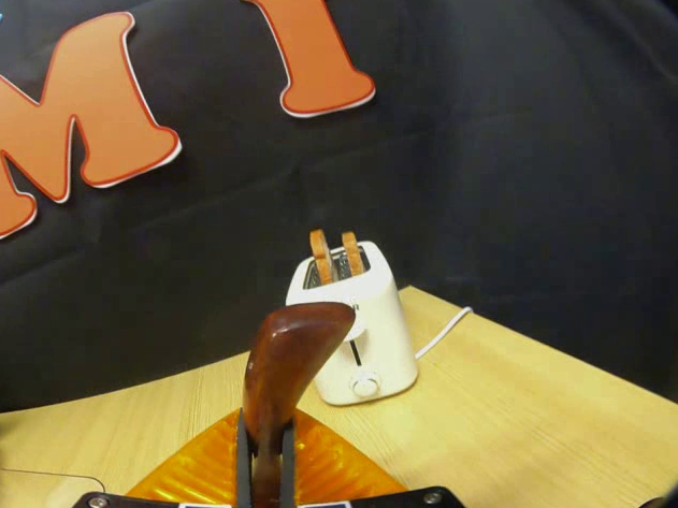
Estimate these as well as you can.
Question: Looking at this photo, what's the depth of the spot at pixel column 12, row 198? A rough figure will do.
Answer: Approximately 334 mm

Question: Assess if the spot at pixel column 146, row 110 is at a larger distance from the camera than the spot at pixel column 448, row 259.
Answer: No

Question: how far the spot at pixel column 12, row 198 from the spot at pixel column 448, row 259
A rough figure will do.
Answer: Approximately 769 mm

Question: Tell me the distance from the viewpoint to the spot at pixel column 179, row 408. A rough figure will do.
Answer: Approximately 446 mm

